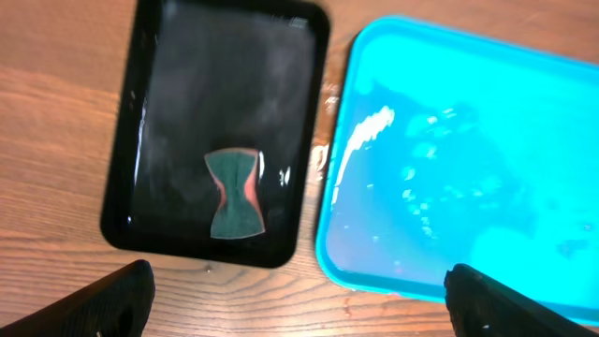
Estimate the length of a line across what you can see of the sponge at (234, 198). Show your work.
Actual span ≈ 9.0 cm
Edge pixels: (231, 148), (238, 237)
Span in the image = √((238 − 231)² + (237 − 148)²) = 89 px
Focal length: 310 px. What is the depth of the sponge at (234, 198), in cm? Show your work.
Distance = focal length × actual span ÷ span in the image = 310 × 9.0 ÷ 89 = 31.3 cm
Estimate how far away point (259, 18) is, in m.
0.330
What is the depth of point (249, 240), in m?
0.330
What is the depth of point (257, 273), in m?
0.336
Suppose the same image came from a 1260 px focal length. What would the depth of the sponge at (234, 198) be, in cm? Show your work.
Distance = focal length × actual span ÷ span in the image = 1260 × 9.0 ÷ 89 = 127.4 cm
